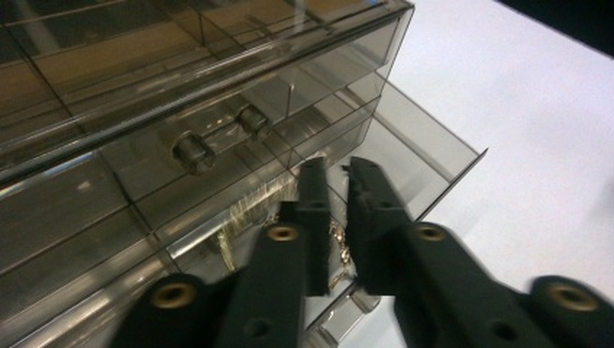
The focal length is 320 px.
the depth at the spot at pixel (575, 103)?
approximately 12.3 inches
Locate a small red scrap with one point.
I can't answer that: there isn't a small red scrap in the photo.
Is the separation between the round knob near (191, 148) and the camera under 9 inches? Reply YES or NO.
YES
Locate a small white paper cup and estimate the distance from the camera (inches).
This photo doesn't show any small white paper cup.
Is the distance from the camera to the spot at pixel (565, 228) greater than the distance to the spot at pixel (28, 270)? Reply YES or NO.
YES
